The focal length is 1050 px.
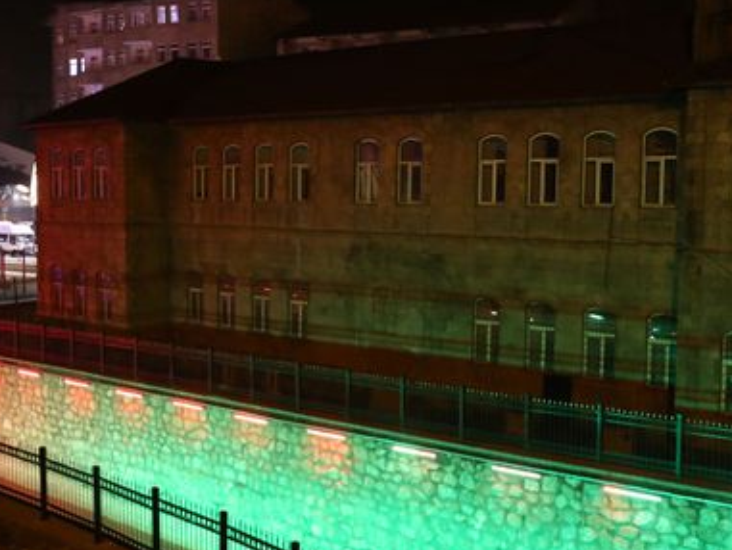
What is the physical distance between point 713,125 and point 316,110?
1142 centimetres

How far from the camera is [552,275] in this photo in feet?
79.0

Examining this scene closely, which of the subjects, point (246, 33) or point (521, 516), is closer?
point (521, 516)

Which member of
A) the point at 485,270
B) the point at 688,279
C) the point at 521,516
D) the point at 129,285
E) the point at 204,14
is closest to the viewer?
the point at 521,516

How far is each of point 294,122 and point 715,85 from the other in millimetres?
12571

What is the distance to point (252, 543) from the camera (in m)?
14.7

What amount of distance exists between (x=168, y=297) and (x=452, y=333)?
1089 centimetres

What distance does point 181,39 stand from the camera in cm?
6278

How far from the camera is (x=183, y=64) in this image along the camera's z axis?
3564 cm

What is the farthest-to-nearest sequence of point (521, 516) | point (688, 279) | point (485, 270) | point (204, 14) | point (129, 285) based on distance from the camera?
point (204, 14), point (129, 285), point (485, 270), point (688, 279), point (521, 516)

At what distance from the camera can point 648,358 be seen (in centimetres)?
2267

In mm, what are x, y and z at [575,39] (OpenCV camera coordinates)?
(5164, -5813, 26207)

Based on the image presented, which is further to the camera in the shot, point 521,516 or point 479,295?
point 479,295

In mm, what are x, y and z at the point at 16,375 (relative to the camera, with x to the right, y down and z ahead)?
(-8996, 2594, 26683)

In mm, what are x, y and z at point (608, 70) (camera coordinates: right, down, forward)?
(5389, -4560, 23661)

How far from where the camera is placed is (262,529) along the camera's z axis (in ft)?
69.3

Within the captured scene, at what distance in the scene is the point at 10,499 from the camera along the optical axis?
62.8 ft

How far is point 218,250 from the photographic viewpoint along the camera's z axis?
31.6 metres

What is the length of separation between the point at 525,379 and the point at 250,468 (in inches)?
268

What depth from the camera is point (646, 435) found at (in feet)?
55.3

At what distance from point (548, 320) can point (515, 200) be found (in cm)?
289

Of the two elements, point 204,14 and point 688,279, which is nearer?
point 688,279

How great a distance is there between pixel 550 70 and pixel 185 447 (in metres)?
12.1
